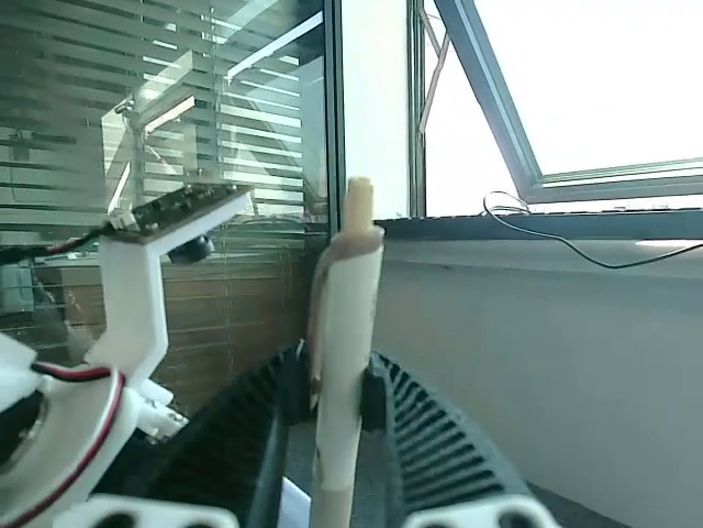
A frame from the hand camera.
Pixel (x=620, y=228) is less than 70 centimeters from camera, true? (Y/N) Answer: Y
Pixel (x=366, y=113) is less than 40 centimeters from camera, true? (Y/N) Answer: N
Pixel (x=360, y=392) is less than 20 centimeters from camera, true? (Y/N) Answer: Y
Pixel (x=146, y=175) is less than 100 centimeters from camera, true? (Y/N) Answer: Y
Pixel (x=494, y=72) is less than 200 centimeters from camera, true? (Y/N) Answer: Y
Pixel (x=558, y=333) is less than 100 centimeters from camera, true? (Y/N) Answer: Y
